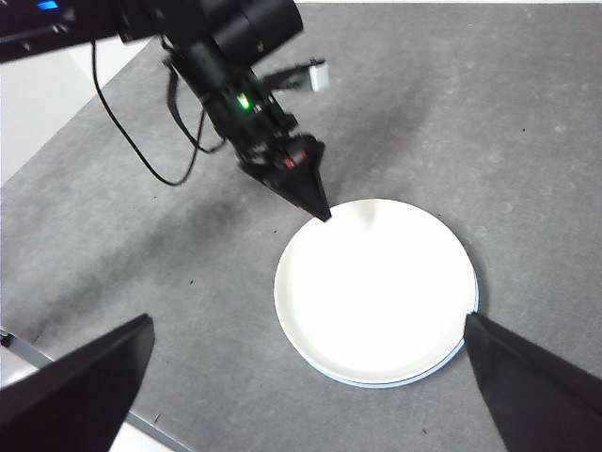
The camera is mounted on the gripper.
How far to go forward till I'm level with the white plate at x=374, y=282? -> 301 mm
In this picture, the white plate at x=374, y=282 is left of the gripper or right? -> right
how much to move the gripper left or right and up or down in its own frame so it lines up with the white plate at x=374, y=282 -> right: 72 mm, down: 153 mm
